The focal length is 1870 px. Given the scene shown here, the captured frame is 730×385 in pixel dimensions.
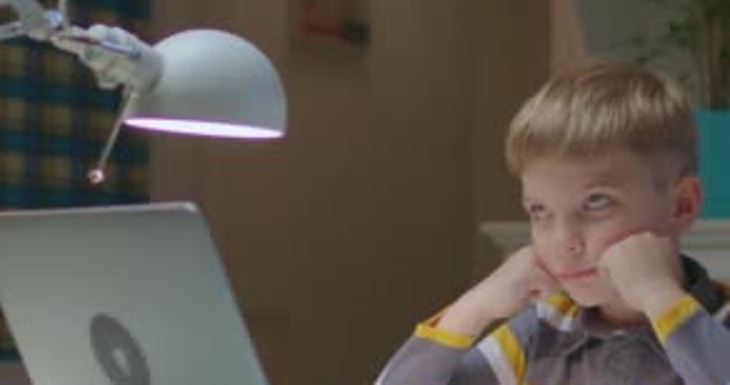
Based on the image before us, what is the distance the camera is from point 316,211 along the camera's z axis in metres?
4.56

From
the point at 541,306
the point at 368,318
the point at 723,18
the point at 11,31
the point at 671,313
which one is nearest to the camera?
the point at 11,31

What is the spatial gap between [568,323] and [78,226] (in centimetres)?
71

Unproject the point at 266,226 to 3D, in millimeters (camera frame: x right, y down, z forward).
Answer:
(-230, 79, 4383)

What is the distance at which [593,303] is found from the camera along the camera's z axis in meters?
1.70

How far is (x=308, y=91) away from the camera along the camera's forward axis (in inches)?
177

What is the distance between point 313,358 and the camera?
454 centimetres

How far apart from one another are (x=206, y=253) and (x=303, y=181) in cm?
344

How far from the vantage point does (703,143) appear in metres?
3.10

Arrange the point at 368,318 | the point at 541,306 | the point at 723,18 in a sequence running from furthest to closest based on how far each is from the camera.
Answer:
the point at 368,318 → the point at 723,18 → the point at 541,306

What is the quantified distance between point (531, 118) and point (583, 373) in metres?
0.24

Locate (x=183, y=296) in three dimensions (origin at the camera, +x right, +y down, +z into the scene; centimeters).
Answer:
(-11, 6, 111)

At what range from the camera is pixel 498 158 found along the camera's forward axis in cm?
585

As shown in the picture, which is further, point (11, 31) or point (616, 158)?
point (616, 158)

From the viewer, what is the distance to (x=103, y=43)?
1.24m

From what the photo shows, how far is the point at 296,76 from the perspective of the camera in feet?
14.6

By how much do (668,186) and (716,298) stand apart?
0.38 ft

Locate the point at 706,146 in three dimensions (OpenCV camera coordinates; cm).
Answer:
(57, -8, 311)

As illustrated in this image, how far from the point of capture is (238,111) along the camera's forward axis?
51.3 inches

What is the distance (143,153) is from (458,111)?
1485 millimetres

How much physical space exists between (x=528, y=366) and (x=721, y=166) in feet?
4.54

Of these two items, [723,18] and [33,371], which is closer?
[33,371]

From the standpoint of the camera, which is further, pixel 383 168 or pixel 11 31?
pixel 383 168
